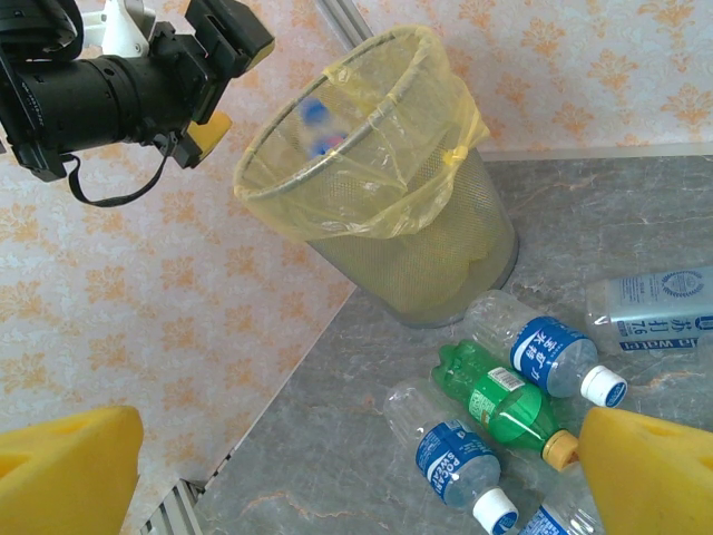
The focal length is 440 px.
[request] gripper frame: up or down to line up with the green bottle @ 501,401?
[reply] down
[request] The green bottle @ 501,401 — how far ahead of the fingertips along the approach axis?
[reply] 22.0 cm
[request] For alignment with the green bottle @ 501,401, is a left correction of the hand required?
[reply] no
